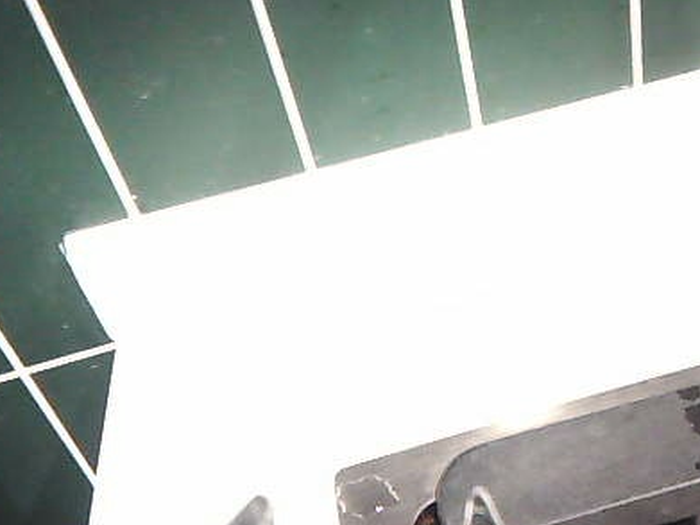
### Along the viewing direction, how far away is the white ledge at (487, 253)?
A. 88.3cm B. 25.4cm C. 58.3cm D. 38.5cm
D.

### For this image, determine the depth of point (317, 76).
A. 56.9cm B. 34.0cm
B.

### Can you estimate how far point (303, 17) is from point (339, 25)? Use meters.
0.015m

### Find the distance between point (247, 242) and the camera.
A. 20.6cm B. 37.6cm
B.

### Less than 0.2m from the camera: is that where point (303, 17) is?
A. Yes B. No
B.

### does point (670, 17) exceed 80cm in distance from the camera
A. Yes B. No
B.

